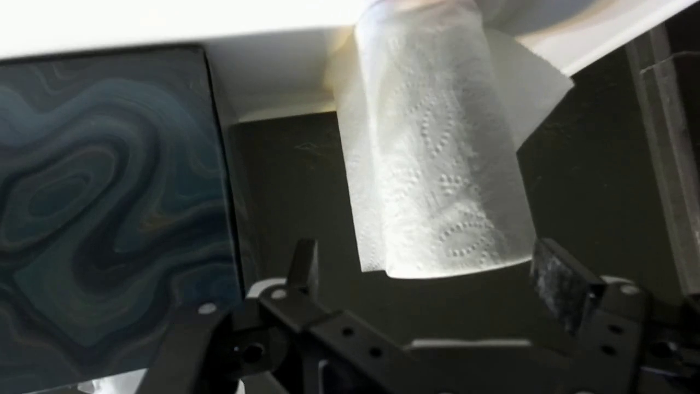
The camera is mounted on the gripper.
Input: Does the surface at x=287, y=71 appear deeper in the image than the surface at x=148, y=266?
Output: Yep
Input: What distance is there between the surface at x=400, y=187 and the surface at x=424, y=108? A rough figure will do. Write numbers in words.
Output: Three centimetres
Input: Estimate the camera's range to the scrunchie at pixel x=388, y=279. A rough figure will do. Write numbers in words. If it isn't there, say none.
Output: none
